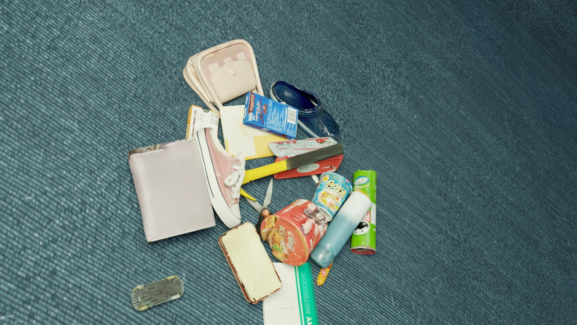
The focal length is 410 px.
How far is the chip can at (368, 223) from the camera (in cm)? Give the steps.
Opposite edges: (364, 170), (362, 254)
Actual size across the line of sight: about 23.9 cm
Size in pixels = sqrt((364 - 362)^2 + (254 - 170)^2) = 84 px
Distance = focal length * actual size / size in pixels = 410 * 23.9 / 84 = 116.7 cm
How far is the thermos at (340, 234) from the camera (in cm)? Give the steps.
Opposite edges: (364, 194), (316, 263)
Actual size across the line of sight: about 22.1 cm
Size in pixels = sqrt((364 - 316)^2 + (263 - 194)^2) = 84 px
Distance = focal length * actual size / size in pixels = 410 * 22.1 / 84 = 107.9 cm
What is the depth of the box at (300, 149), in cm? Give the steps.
Opposite edges: (275, 161), (342, 155)
Actual size across the line of sight: about 18.4 cm
Size in pixels = sqrt((342 - 275)^2 + (161 - 155)^2) = 67 px
Distance = focal length * actual size / size in pixels = 410 * 18.4 / 67 = 112.6 cm
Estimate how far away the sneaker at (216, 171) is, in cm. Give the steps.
Opposite edges: (210, 127), (235, 227)
Actual size across the line of sight: about 23.5 cm
Size in pixels = sqrt((235 - 210)^2 + (227 - 127)^2) = 103 px
Distance = focal length * actual size / size in pixels = 410 * 23.5 / 103 = 93.5 cm
